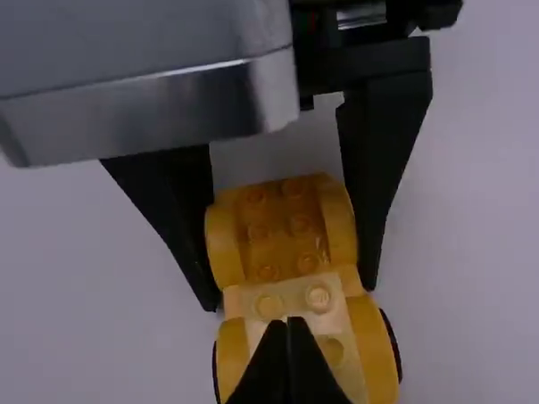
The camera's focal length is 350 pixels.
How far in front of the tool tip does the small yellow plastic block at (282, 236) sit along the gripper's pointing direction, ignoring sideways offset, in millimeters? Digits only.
40
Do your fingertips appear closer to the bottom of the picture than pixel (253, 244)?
yes
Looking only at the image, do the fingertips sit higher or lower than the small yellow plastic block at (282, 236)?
lower
